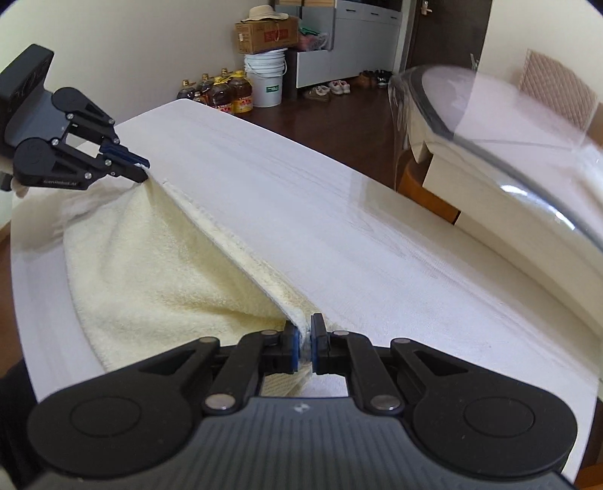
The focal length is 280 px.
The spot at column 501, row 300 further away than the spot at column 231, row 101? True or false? False.
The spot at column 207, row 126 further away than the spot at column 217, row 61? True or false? False.
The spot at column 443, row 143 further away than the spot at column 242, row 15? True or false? False.
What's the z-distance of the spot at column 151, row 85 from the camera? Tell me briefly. 4.5 ft, roughly.
